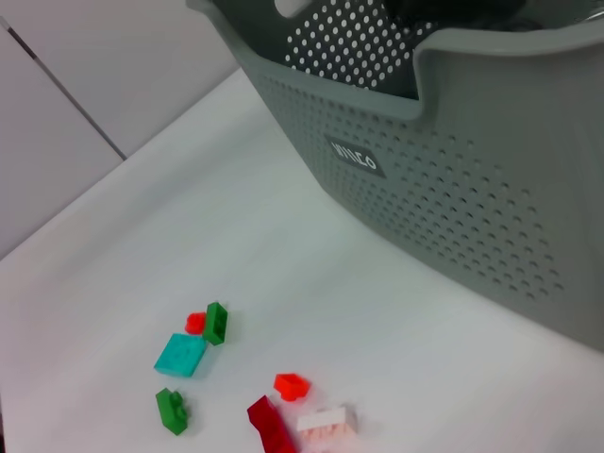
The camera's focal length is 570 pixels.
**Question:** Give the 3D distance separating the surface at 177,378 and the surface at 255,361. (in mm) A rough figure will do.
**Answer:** 69

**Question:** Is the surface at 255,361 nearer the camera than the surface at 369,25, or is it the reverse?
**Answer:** surface at 255,361

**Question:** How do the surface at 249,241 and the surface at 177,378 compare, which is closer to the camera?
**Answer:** surface at 177,378

